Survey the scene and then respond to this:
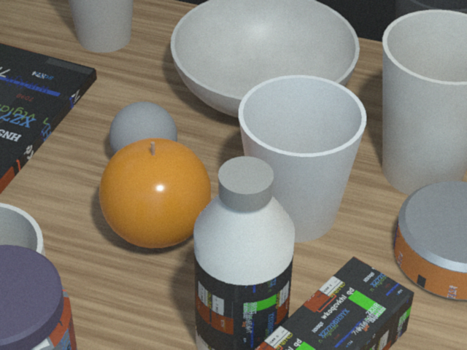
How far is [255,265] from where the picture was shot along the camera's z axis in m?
0.558

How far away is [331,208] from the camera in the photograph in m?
0.691

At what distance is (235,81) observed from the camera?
0.832 meters

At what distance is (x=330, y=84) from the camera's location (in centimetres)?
69.0

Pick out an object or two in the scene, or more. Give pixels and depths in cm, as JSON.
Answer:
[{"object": "cup", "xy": [422, 102], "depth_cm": 67.1}, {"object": "bottle", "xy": [242, 259], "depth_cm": 55.6}]

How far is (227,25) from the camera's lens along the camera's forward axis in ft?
2.806

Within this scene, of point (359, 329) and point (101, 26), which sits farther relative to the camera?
point (101, 26)

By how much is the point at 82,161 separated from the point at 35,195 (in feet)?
0.156

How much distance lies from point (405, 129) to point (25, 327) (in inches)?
12.51

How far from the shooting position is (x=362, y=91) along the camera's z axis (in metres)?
0.831

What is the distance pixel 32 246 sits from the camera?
62.3 centimetres

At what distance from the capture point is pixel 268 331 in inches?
23.69

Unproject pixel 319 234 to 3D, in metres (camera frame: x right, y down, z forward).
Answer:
(0.060, 0.041, 0.708)

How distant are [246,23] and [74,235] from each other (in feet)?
0.846

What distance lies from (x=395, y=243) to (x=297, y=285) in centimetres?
7.4

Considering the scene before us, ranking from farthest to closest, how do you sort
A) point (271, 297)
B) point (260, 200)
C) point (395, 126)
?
point (395, 126)
point (271, 297)
point (260, 200)

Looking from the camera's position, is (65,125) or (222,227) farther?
(65,125)

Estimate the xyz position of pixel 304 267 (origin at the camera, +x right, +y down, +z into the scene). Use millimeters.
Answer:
(48, 63, 690)
